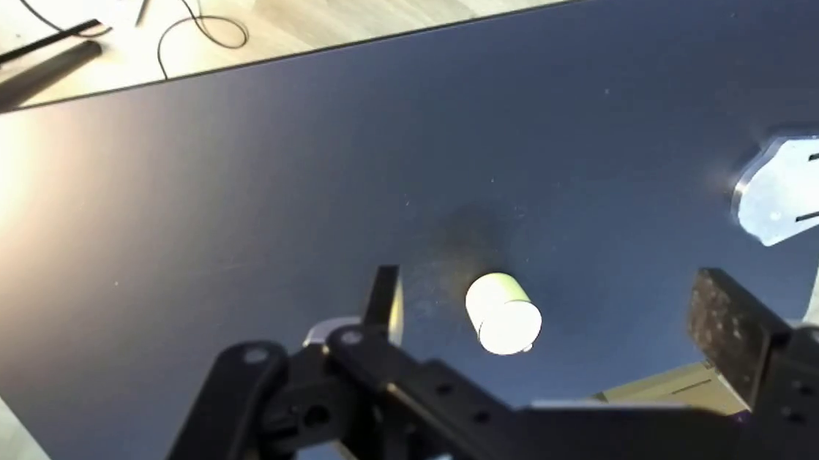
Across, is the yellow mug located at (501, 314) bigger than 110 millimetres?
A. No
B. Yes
A. No
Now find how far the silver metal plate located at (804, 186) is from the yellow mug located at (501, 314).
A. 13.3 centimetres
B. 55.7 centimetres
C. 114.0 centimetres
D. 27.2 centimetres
B. 55.7 centimetres
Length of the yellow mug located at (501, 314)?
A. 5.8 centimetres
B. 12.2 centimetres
B. 12.2 centimetres
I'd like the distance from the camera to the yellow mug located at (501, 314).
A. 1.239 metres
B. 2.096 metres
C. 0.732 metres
C. 0.732 metres
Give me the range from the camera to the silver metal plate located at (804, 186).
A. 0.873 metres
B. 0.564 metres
A. 0.873 metres
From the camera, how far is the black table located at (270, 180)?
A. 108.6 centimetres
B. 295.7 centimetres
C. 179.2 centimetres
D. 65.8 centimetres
D. 65.8 centimetres
